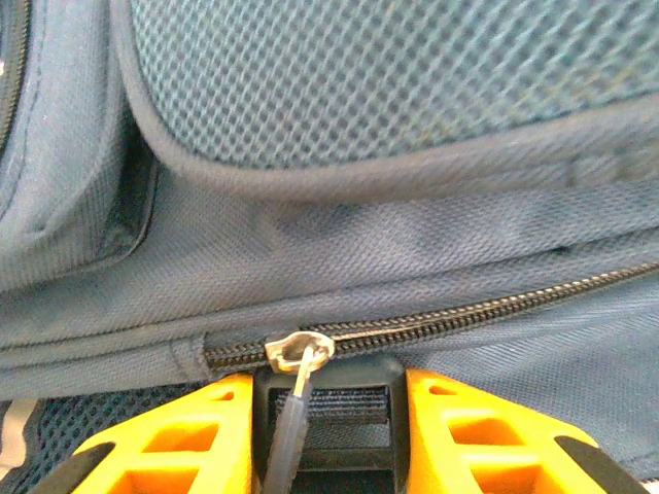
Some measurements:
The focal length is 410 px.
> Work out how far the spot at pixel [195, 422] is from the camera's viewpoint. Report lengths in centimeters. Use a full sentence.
The depth of the spot at pixel [195, 422] is 7.1 cm.
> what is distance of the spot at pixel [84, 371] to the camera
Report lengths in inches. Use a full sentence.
Along the camera's viewing axis, the spot at pixel [84, 371] is 3.8 in out.
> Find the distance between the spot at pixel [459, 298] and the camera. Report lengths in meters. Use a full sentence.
The range from the camera to the spot at pixel [459, 298] is 0.078 m.
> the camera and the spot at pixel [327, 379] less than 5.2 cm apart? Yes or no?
No
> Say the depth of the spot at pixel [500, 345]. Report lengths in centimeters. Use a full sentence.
The distance from the camera to the spot at pixel [500, 345] is 8.6 cm.
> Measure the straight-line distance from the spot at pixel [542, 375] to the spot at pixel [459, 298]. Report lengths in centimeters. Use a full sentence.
Going straight from the spot at pixel [542, 375] to the spot at pixel [459, 298] covers 3.4 cm.
